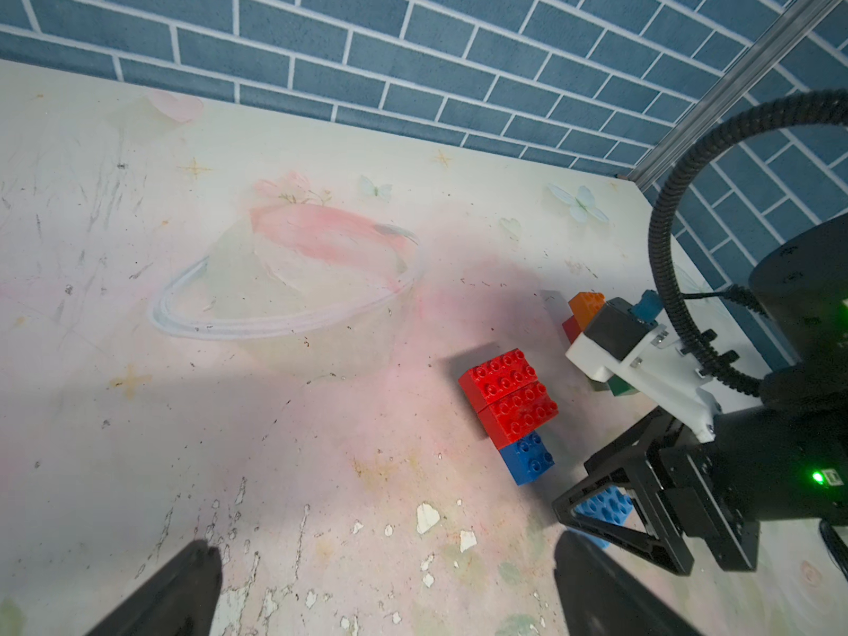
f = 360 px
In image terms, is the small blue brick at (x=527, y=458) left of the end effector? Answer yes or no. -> no
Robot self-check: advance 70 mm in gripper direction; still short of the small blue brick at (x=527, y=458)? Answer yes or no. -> yes
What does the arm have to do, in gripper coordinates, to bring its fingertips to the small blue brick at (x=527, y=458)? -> right: 114 mm, then down: 124 mm, then forward: 157 mm
